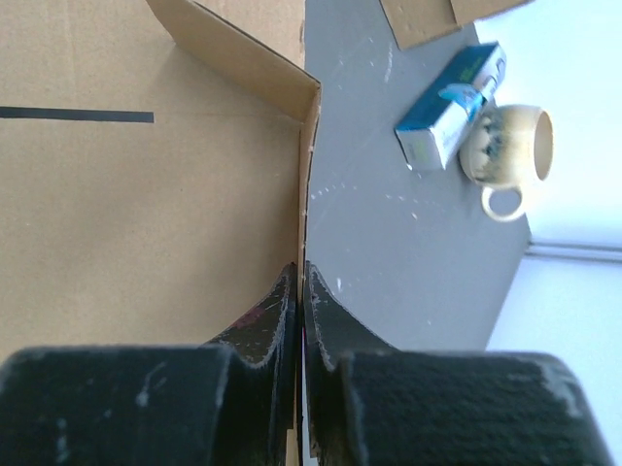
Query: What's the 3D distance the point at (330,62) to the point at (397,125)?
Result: 10.2cm
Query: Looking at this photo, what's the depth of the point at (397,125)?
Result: 38.5cm
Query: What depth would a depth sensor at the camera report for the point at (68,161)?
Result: 15.1cm
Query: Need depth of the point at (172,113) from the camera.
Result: 16.2cm
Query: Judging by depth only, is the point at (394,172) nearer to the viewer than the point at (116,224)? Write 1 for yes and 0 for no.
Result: 0
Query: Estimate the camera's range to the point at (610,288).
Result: 62.7cm
